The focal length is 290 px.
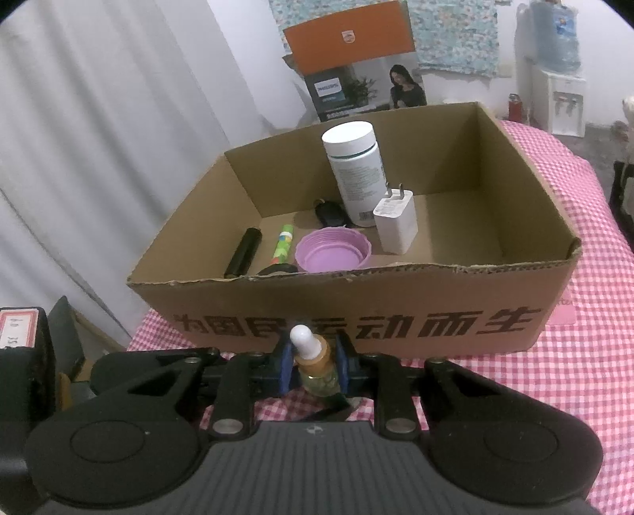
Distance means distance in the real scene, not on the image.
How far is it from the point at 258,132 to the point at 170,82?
0.50 metres

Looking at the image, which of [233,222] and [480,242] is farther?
[233,222]

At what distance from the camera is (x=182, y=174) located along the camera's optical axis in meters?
1.15

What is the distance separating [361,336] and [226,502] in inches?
5.80

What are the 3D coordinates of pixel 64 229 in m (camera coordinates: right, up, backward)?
(-0.858, 0.137, -0.730)

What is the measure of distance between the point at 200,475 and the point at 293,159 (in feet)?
1.04

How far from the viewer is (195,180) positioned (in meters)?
1.21

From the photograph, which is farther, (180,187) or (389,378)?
(180,187)

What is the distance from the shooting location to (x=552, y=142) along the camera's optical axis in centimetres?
29.9

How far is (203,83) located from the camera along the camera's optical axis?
112.5cm

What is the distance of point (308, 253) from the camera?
282 mm

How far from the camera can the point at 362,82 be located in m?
0.88

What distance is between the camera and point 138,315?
1.03 meters

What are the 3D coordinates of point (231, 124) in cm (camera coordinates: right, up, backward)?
(-41.4, 70.8, -128.4)

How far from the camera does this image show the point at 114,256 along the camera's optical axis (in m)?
0.94

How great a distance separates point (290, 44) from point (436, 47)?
0.86 meters

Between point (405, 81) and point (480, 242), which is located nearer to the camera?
point (480, 242)

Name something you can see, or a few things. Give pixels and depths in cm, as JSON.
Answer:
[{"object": "orange collar", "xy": [316, 364], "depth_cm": 12.4}, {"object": "white curtain", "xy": [99, 159], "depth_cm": 81.9}, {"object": "tall white jar", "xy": [357, 170], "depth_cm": 25.5}, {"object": "white charger plug", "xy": [396, 226], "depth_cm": 24.2}, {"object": "black cylinder", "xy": [244, 258], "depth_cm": 31.6}, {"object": "green tube", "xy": [283, 246], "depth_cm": 31.1}]
